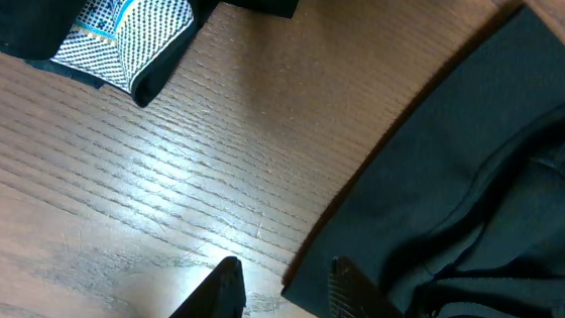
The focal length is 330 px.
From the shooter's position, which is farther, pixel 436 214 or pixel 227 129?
pixel 436 214

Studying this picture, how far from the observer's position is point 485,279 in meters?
0.195

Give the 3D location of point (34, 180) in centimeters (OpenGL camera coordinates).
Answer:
(-12.8, -1.1, -17.0)

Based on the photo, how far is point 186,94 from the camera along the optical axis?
166mm

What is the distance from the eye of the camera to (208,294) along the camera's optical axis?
0.228 ft

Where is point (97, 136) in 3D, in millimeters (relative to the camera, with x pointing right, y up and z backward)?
(-94, 11, -167)

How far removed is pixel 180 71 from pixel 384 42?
0.347 feet

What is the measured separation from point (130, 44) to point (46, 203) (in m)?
0.107

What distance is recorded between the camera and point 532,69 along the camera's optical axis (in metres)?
0.174

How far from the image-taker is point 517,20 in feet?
0.547

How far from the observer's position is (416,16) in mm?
167

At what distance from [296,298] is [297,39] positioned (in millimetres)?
154

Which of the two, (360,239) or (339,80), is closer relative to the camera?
(339,80)

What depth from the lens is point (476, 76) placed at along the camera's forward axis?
0.175 m

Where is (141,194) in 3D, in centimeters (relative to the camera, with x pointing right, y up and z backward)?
(-7.7, -1.9, -17.9)

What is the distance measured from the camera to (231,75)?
0.166 meters

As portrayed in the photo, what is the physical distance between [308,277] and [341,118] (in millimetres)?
101

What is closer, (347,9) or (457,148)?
(347,9)

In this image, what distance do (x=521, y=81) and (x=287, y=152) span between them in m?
0.135

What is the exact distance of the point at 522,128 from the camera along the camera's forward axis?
185 mm

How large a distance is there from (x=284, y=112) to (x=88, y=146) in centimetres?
10.2
